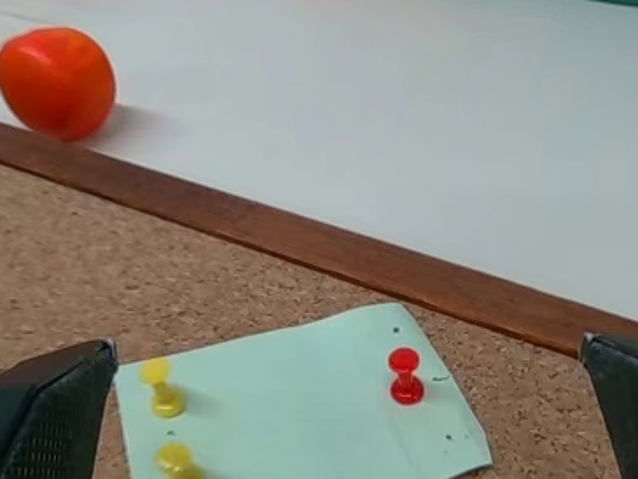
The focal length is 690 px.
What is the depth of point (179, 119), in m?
0.27
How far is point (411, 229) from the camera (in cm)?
21.7
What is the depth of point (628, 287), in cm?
19.9
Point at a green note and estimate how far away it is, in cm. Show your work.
Location: (301, 430)
Opposite edges: (128, 467), (459, 386)
Size in pixels = sqrt((459 - 128)^2 + (467 - 386)^2) = 341 px
Real size: about 7.5 cm
Depth = focal length * real size / size in pixels = 690 * 7.5 / 341 = 15.2 cm
